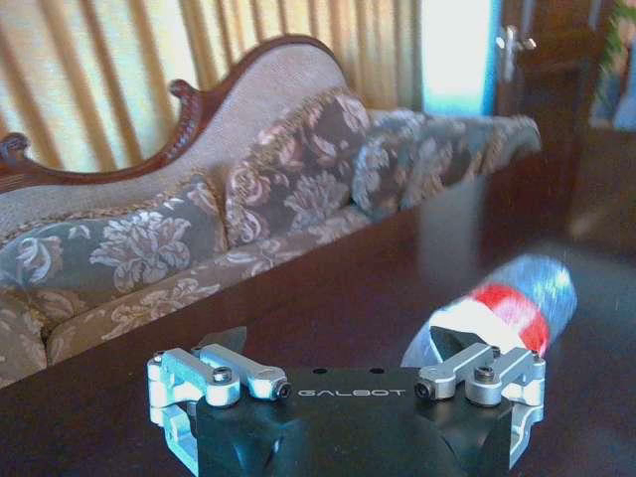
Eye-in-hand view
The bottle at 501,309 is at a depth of 10.6 in.
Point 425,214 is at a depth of 22.3 in.
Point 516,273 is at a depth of 11.6 in.
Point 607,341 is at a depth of 12.7 in.
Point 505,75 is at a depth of 78.1 in.
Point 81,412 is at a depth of 12.3 in.
